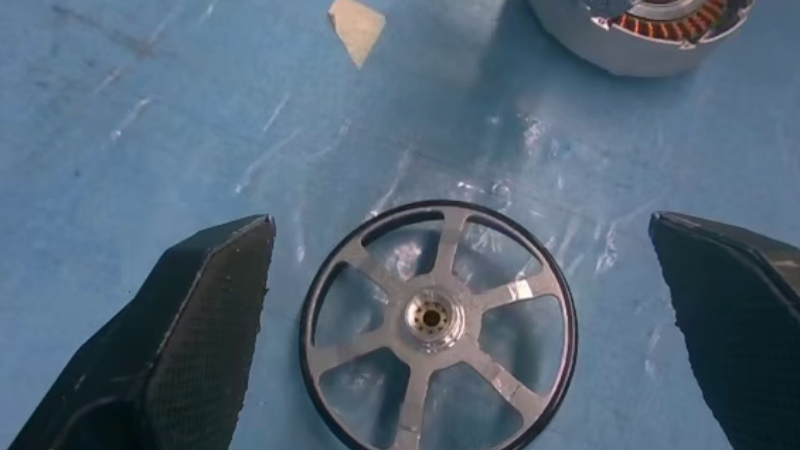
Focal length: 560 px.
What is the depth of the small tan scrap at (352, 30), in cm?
24.8
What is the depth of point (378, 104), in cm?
22.5
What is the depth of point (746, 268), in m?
0.074
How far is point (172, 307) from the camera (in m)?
0.068
